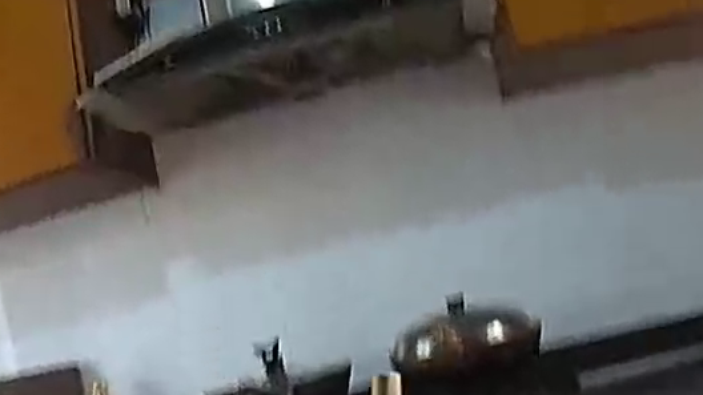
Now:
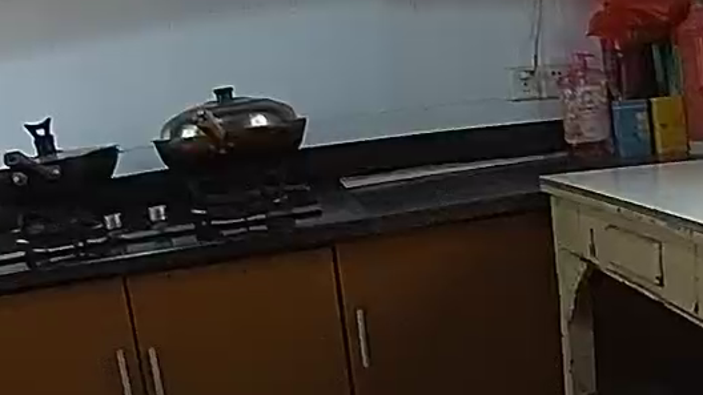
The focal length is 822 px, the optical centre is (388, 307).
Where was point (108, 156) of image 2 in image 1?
[342, 375]
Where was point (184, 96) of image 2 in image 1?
[412, 304]
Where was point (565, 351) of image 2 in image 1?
out of view
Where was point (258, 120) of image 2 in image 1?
[496, 332]
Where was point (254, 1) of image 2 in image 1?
[471, 200]
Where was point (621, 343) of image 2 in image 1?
out of view
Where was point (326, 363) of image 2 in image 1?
out of view
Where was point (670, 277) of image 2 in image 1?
out of view
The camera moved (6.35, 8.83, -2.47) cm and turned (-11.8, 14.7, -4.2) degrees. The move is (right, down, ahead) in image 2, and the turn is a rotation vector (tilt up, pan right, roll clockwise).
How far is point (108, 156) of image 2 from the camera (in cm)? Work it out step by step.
Same point in image 1: (342, 375)
Lens distortion: too large to triangulate
Depth by eye ≈ 159.5 cm
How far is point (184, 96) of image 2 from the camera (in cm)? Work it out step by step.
Same point in image 1: (412, 304)
Lens distortion: too large to triangulate
Depth by eye ≈ 187.5 cm
